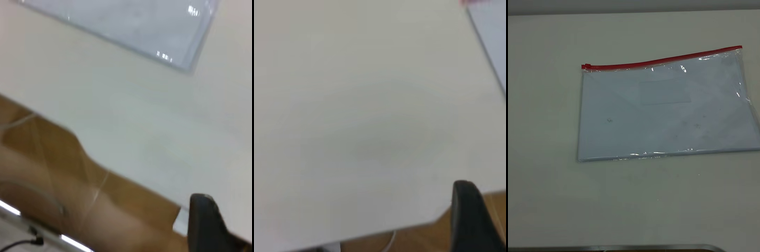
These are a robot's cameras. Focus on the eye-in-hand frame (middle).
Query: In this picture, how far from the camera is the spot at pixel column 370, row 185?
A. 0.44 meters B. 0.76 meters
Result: A.
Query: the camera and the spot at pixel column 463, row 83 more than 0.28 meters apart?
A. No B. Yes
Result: B.
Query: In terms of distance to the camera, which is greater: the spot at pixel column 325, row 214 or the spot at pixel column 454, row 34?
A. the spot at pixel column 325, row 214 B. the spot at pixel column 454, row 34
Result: B.
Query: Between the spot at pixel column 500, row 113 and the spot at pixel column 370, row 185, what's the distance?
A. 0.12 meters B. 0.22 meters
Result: B.
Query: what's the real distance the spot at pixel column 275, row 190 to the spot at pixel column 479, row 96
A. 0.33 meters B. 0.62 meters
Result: A.
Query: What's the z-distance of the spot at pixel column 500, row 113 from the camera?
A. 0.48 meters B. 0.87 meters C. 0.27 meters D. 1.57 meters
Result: A.
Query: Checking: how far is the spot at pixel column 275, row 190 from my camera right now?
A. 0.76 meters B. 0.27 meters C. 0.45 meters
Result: C.
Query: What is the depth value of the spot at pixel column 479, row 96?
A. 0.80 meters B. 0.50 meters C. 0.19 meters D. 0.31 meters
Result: B.
